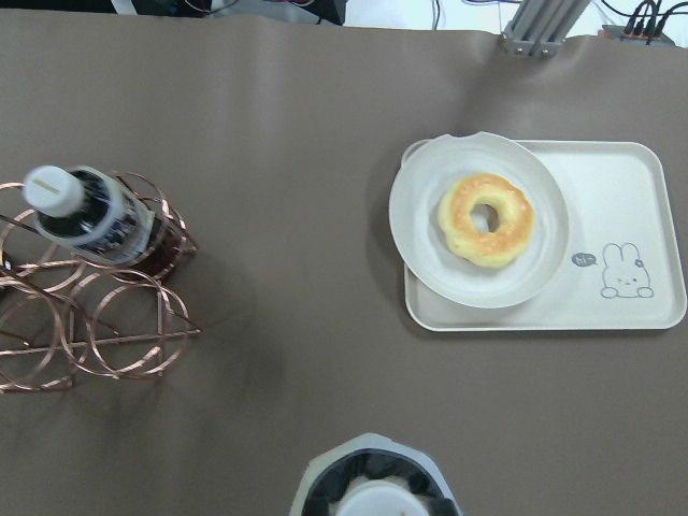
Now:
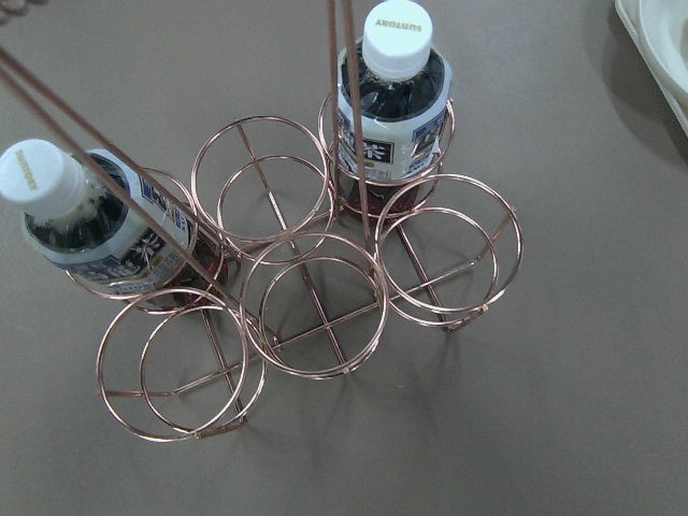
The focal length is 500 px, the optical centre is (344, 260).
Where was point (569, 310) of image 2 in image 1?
[259, 392]
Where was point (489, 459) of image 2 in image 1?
[149, 488]
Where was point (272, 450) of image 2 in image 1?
out of view
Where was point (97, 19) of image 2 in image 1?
out of view
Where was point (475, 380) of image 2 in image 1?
[165, 424]
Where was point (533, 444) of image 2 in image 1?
[187, 486]
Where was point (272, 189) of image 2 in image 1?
hidden
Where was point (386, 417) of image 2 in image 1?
[86, 433]
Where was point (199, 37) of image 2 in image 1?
[69, 84]
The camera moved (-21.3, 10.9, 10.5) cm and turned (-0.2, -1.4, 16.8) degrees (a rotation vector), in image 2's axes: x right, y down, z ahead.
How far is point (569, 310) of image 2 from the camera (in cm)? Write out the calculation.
Same point in image 1: (259, 392)
Lens distortion: small
Corrected for the turn = (259, 392) rotated by (0.2, 1.4, -16.8) degrees = (313, 407)
Disparity in x = 313 - 569 = -256 px
Pixels from centre = 313 - 344 = -31 px
Depth = (focal length * move right - pixels from centre * move ahead) / disparity = (500 * (-21.3) - (-31) * 10.5) / (-256) = (-10650 - (-325.5)) / (-256) = -10324.5 / (-256) = 40.3 cm
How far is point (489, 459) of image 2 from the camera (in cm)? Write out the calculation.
Same point in image 1: (149, 488)
Lens distortion: small
Corrected for the turn = (149, 488) rotated by (0.2, 1.4, -16.8) degrees = (236, 529)
Disparity in x = 236 - 489 = -253 px
Pixels from centre = 236 - 344 = -108 px
Depth = (focal length * move right - pixels from centre * move ahead) / disparity = (500 * (-21.3) - (-108) * 10.5) / (-253) = (-10650 - (-1134)) / (-253) = -9516 / (-253) = 37.6 cm
